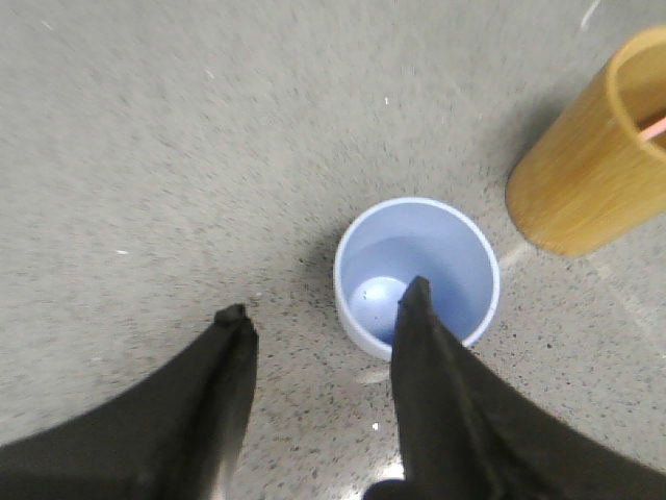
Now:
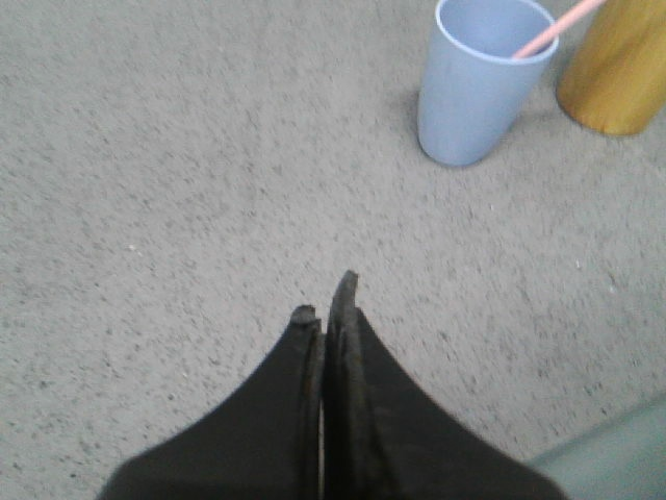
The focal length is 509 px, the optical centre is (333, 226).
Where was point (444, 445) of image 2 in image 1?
on the gripper
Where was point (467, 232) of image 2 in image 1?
hidden
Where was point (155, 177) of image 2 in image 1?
hidden
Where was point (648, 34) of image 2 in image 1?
[619, 200]
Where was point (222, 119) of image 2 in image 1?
[100, 336]
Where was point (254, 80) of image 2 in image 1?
[132, 257]
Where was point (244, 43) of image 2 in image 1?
[110, 192]
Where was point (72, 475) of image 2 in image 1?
out of view
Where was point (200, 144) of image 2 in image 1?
[79, 386]
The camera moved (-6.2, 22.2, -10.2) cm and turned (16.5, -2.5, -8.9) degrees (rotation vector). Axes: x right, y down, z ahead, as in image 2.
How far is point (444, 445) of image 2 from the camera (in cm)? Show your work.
Same point in image 1: it moves with the camera, so can't triangulate
Depth ≈ 6.6 cm
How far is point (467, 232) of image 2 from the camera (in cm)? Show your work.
Same point in image 1: hidden, so can't triangulate
Depth ≈ 35.8 cm
